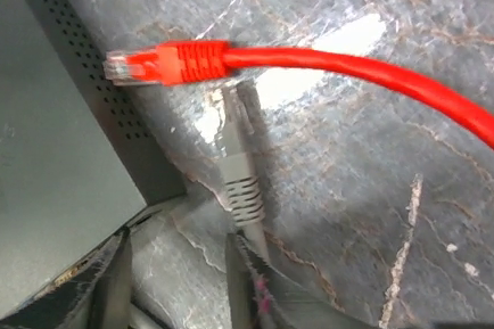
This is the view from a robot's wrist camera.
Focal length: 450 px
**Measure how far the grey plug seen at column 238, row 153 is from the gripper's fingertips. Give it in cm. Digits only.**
4

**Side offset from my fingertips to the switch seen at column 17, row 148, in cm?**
6 to the left

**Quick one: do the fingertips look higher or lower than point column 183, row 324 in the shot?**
higher

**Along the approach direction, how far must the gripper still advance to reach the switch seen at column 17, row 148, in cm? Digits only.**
3

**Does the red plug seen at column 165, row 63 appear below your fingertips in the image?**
no

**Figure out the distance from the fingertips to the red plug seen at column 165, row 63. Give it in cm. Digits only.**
6

